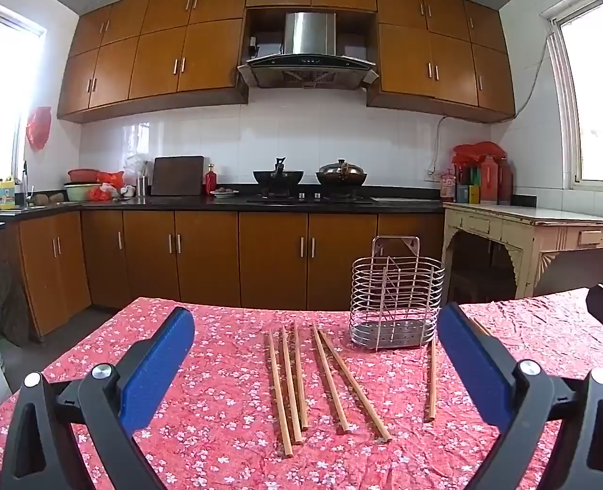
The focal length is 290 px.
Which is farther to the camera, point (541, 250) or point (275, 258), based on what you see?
point (275, 258)

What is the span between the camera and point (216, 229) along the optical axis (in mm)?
1495

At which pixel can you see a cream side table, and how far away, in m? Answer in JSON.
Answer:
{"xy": [536, 229], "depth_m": 0.719}

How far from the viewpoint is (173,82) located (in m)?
1.508

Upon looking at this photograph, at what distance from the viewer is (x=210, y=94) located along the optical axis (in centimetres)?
160.8

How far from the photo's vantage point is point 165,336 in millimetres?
93

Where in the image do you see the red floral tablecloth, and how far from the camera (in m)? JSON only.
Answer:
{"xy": [222, 461], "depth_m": 0.206}

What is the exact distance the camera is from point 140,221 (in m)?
1.483

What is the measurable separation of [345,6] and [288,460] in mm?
2107

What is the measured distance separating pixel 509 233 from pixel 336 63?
127.8 centimetres

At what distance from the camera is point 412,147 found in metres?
1.933

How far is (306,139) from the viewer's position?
1.925 m

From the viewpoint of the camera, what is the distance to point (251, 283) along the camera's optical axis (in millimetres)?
1559

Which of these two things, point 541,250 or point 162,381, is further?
point 541,250

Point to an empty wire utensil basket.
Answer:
[393,302]

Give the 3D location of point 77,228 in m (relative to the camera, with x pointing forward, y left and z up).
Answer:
(1.456, 1.425, 0.075)

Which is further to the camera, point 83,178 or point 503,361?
point 83,178

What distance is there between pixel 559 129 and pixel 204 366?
2019 mm

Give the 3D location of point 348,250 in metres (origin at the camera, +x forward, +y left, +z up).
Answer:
(1.523, -0.246, -0.032)

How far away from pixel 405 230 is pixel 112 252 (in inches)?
67.76
